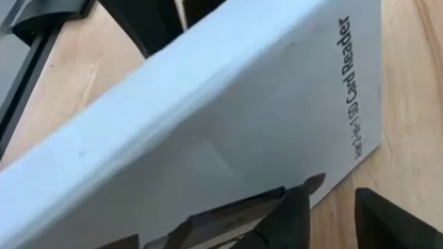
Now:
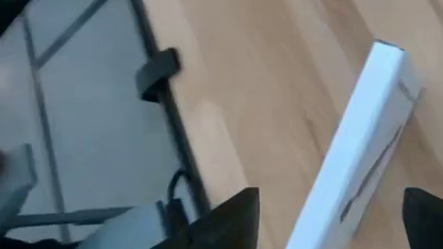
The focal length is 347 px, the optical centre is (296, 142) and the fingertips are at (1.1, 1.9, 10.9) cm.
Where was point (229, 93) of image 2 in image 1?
[124, 61]
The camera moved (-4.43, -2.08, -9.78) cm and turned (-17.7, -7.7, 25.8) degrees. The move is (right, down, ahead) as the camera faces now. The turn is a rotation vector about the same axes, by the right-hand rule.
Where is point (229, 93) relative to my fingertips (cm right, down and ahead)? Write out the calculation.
In image 1: (124, 61)
Lens distortion: small
Without the rotation = (124, 61) rotated by (17.7, 7.7, -25.8) degrees = (124, 29)
Disparity in x = 124 - 229 = -105 px
Pixels from centre = 124 - 296 = -172 px
Depth = (focal length · move right - pixels from centre · move ahead) / disparity = (347 · (-4.43) - (-172) · (-9.78)) / (-105) = (-1537.21 - 1682.16) / (-105) = -3219.37 / (-105) = 30.7 cm
Right of the camera = (x - centre x) · depth / focal length = (229 - 296) · 30.7 / 347 = -5.9 cm
Down from the camera = (y - centre y) · depth / focal length = (93 - 142) · 30.7 / 347 = -4.3 cm
Offset = (right, down, depth) - fingertips = (-5.9, -4.3, 30.7) - (1.1, 1.9, 10.9) = (-7.0, -6.2, 19.8) cm
Is that point where the fingertips would close? no
